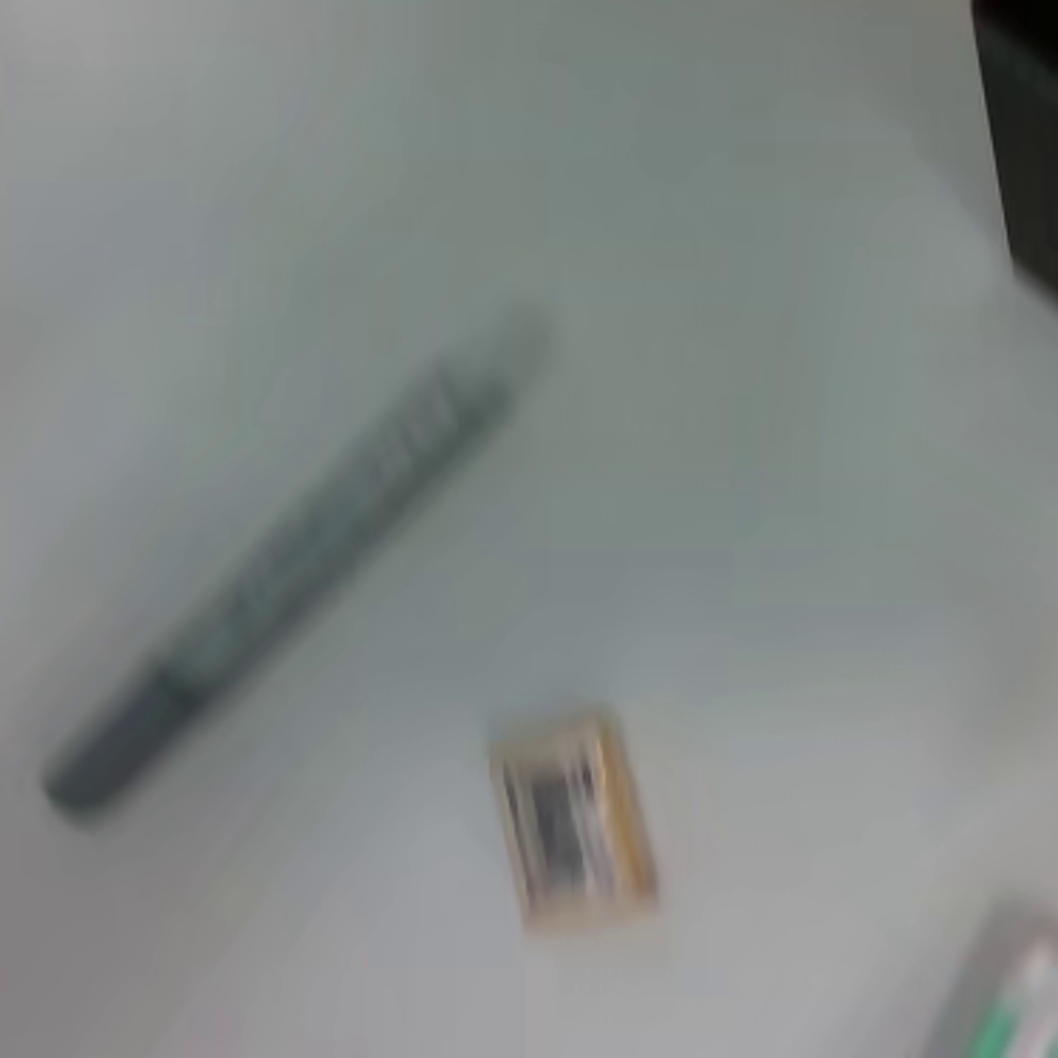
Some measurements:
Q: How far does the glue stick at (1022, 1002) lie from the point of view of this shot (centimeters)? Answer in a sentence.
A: The estimated depth of the glue stick at (1022, 1002) from the camera is 27.3 centimeters.
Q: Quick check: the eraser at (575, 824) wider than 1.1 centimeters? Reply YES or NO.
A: YES
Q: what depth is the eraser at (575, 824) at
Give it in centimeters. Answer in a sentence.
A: The distance from the camera to the eraser at (575, 824) is 29.4 centimeters.
